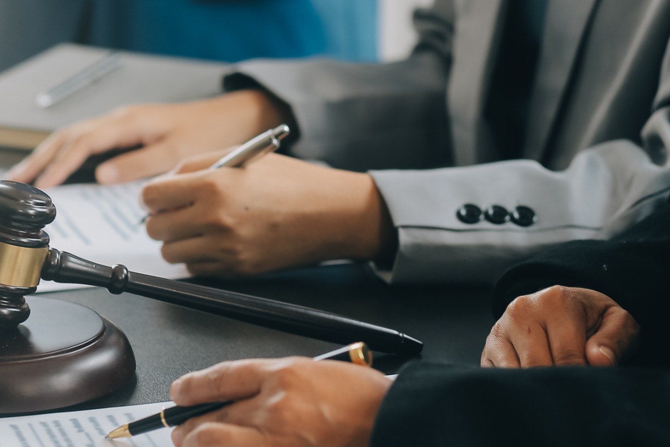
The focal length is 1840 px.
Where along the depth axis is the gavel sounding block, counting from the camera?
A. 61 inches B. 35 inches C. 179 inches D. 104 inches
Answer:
B
